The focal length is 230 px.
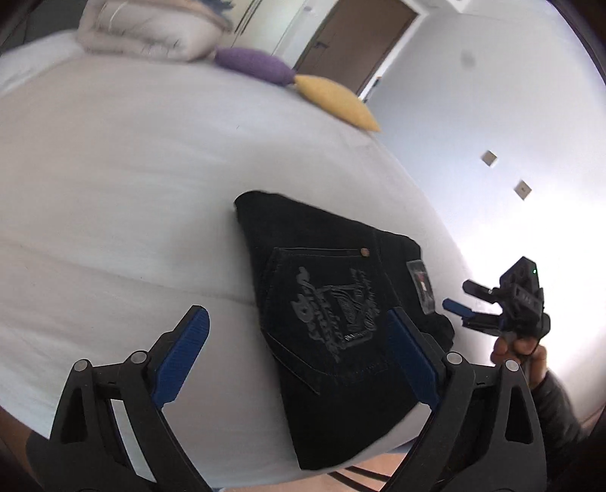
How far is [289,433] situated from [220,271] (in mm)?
159

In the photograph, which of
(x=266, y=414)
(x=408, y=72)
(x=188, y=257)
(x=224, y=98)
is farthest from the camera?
(x=408, y=72)

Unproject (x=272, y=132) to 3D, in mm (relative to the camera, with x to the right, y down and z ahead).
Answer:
(-57, -263, 489)

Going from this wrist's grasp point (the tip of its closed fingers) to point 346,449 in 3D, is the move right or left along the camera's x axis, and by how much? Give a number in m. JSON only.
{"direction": "right", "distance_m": 0.040}

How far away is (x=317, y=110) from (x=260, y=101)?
0.34 metres

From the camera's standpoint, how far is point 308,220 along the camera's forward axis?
11.15 inches

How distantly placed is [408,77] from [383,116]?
2.264 feet

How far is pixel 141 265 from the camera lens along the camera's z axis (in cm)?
17.6

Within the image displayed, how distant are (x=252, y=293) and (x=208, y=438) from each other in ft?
0.45

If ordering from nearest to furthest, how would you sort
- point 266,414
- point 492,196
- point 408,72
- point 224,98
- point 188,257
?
point 266,414 < point 188,257 < point 224,98 < point 492,196 < point 408,72

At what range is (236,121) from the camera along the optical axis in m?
0.45

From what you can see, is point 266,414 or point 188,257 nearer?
point 266,414

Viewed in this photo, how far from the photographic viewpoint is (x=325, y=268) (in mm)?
248

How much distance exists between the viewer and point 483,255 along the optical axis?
1225 mm

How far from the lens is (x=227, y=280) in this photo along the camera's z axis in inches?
8.45

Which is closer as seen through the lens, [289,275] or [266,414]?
[266,414]

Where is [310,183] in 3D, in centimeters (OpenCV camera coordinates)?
(2.3, -11.6, 40.8)

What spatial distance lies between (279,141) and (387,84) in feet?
10.57

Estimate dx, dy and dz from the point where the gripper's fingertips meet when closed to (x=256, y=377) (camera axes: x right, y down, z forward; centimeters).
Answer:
(-3.2, 6.9, 3.9)

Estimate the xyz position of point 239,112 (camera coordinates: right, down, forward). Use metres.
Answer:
(-0.138, -0.327, 0.489)

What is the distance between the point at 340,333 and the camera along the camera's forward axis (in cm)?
20.8

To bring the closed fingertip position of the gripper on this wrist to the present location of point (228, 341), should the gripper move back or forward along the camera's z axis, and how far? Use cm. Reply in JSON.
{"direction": "forward", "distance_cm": 4.7}

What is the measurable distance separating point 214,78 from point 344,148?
51.6 centimetres

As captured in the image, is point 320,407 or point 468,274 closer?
point 320,407

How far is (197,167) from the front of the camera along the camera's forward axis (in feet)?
0.96

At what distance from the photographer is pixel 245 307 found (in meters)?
0.21

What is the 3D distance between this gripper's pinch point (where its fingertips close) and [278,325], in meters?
0.06
